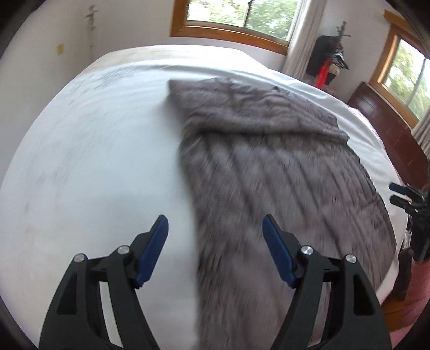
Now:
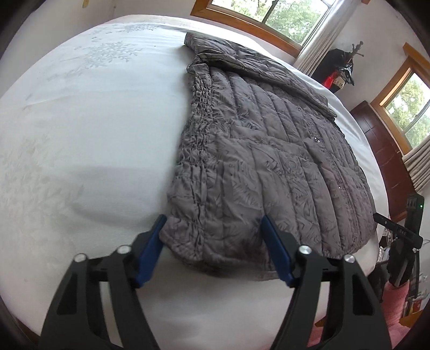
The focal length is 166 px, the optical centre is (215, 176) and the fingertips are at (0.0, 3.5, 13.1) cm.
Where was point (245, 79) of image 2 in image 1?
[249, 141]
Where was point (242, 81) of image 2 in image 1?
[247, 154]
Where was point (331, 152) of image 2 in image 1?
[349, 203]
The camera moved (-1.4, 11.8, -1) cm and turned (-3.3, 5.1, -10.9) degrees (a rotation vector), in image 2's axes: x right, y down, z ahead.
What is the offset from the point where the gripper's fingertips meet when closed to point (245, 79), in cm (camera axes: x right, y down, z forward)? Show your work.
Same point in image 1: (249, 141)
Lens distortion: too large to triangulate
Depth by eye ≈ 25.8 cm
Right of the camera ≈ 5.5 cm
Down from the camera ≈ -17.5 cm
Offset = (right, down, depth) - fingertips = (5.5, -17.5, 25.8) - (0.0, 3.5, 13.1) = (5.5, -21.0, 12.7) cm
If I closed now, would that point be between the fingertips? no
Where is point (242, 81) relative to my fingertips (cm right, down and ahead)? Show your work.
Same point in image 1: (247, 154)
Lens distortion: too large to triangulate
Depth by eye ≈ 23.7 cm
Right of the camera ≈ 4.5 cm
Down from the camera ≈ -15.6 cm
Offset = (right, down, depth) - fingertips = (4.5, -15.6, 23.7) - (0.0, 3.5, 13.1) = (4.5, -19.1, 10.6) cm
If I closed now, would that point be between the fingertips? no
